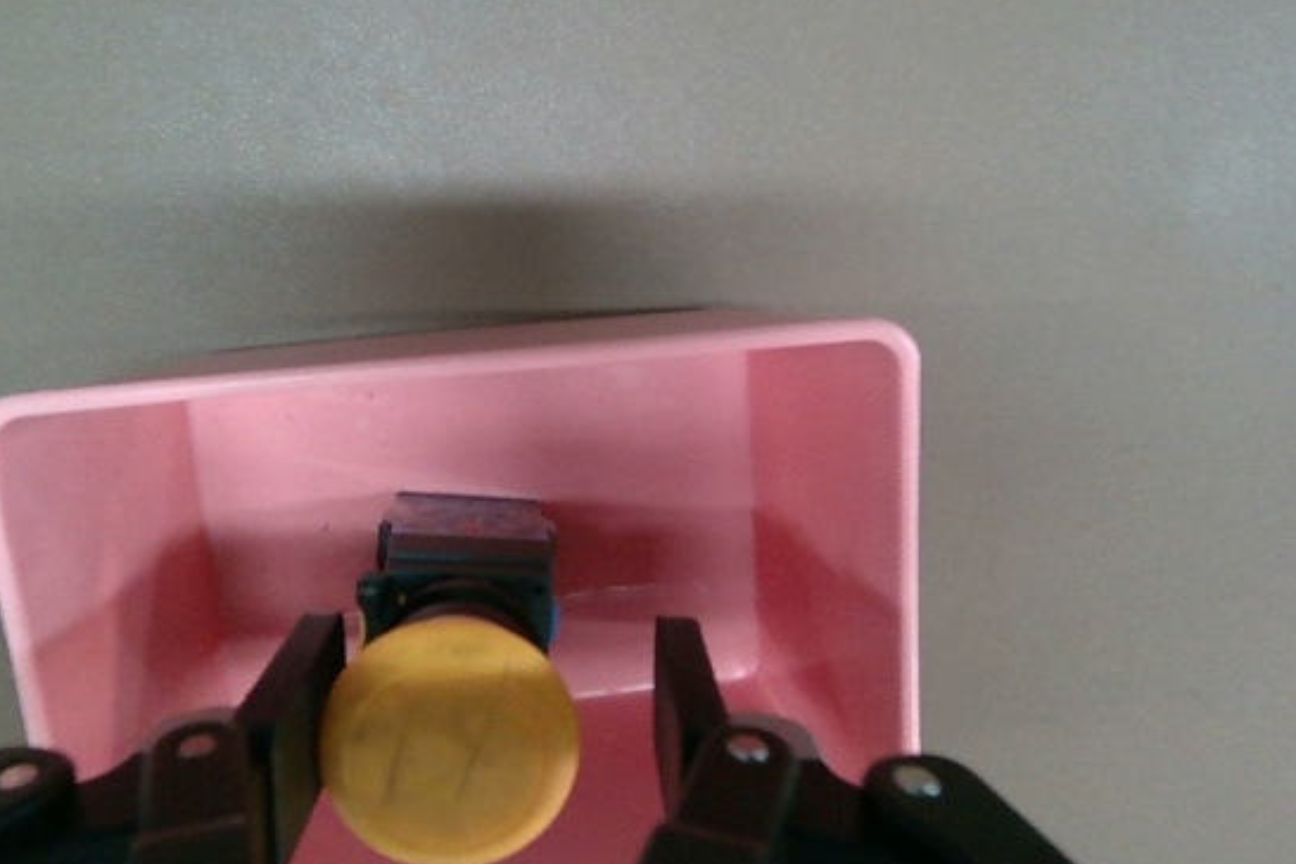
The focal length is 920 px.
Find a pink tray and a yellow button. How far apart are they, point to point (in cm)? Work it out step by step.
Pink tray: at (720, 459), depth: about 21.7 cm
Yellow button: at (452, 734), depth: about 13.5 cm
Gap in the image plane: about 6.1 cm
Depth gap = 21.7 - 13.5 = 8.2 cm
Distance = sqrt(gap in the image plane^2 + depth gap^2) = sqrt(6.1^2 + 8.2^2) = 10.2 cm
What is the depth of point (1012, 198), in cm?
21.6
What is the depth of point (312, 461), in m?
0.207
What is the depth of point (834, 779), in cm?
11.5
